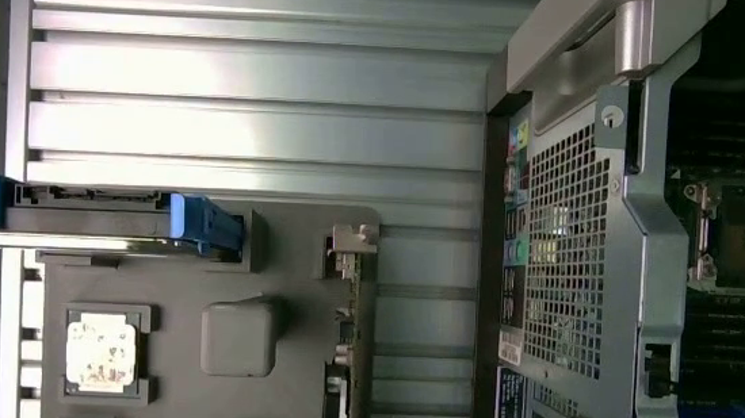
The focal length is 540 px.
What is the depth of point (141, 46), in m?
0.352
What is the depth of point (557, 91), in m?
0.298
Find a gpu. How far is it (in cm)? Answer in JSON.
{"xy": [342, 361], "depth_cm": 28.7}
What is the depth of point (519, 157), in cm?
32.2
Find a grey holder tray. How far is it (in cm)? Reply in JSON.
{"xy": [301, 233], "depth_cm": 35.3}
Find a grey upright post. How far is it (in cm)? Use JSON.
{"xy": [239, 337], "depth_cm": 21.3}
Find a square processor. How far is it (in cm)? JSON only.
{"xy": [99, 351], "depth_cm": 33.6}
